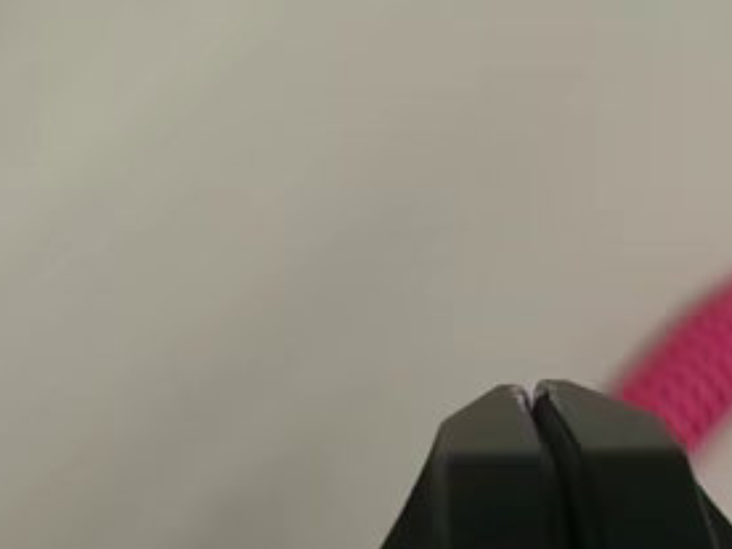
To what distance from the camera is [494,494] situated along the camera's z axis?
70 millimetres

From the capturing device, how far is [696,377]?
210mm

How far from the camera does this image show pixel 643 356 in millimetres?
216

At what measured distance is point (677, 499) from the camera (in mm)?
69

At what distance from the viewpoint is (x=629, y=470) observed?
0.233 feet

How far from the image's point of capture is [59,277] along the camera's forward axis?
213 mm

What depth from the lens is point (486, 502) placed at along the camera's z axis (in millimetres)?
69
